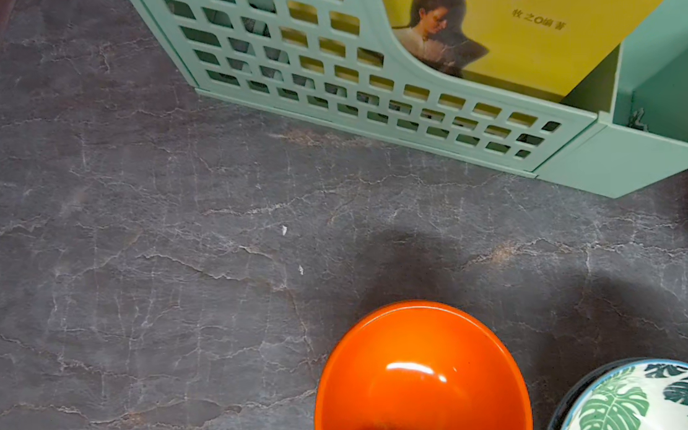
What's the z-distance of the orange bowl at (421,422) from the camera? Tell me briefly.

Around 24.4 centimetres.

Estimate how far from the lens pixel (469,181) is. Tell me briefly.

Depth: 30.0 centimetres.

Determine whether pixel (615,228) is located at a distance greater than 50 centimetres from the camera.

no

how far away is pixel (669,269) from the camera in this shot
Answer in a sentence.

I'd say 28.3 centimetres.

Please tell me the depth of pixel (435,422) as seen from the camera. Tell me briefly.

Roughly 24.2 centimetres from the viewpoint.

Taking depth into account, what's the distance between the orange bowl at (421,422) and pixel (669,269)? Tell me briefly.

Close to 20.7 centimetres.

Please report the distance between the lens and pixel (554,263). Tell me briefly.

Close to 28.7 centimetres.

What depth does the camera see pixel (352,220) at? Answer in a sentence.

The camera is 29.7 centimetres from pixel (352,220).

